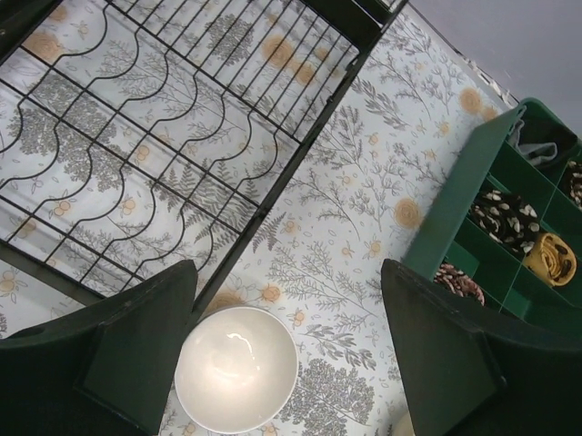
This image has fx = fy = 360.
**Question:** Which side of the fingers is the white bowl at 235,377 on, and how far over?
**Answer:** 6.1 centimetres to the left

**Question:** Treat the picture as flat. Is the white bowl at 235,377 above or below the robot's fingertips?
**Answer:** below

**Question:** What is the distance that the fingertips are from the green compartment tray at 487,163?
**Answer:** 36.8 centimetres

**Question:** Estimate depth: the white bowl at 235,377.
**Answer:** 39.1 centimetres

